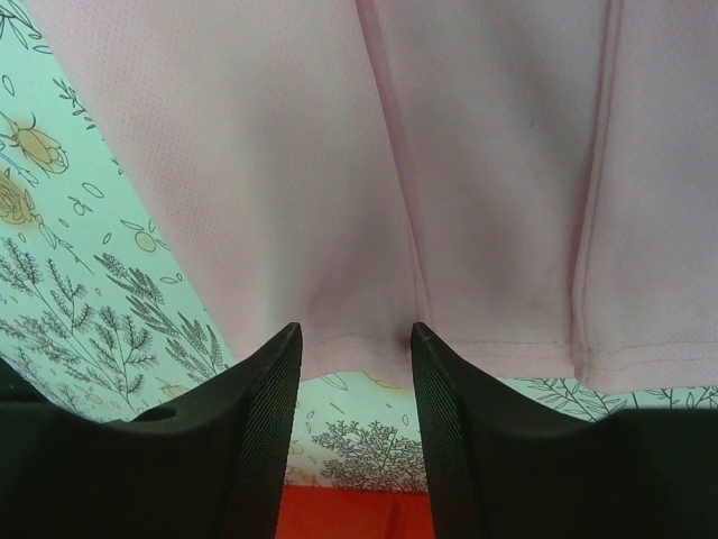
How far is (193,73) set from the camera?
0.401ft

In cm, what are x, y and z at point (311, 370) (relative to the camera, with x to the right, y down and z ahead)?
(-1.9, 3.8, 17.5)

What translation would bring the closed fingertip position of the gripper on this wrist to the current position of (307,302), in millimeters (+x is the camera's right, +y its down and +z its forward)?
(-17, -9, 10)

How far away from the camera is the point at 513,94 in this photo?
0.107m

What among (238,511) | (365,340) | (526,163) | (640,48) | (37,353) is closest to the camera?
(238,511)

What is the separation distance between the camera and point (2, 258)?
202 millimetres

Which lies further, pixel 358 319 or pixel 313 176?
pixel 358 319

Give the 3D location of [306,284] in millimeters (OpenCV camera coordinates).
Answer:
(-18, 4, 155)

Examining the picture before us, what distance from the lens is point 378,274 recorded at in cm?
14.7

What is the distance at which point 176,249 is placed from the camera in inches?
6.39

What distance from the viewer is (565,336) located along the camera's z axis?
14.4 centimetres

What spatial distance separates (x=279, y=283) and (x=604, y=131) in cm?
11.0

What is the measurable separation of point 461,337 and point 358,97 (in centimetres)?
8.8

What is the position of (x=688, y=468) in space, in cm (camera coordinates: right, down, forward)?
(2.3, 1.4, 3.1)

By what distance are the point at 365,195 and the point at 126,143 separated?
7.8 centimetres

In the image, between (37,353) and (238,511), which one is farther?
(37,353)

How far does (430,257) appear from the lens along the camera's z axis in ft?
0.462

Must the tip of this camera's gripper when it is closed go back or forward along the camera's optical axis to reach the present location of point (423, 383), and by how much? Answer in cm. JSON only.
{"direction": "back", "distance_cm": 3.3}

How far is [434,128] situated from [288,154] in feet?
0.141

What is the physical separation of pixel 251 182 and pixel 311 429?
0.446ft

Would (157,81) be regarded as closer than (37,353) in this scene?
Yes

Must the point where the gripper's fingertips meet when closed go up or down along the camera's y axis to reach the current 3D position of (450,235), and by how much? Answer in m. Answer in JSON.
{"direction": "up", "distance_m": 0.031}

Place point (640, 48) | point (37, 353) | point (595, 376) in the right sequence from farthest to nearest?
1. point (37, 353)
2. point (595, 376)
3. point (640, 48)

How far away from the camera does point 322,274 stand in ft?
0.497

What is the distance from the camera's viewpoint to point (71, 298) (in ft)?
0.679

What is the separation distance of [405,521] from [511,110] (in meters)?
0.197

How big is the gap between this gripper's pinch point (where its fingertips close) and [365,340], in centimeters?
1.6
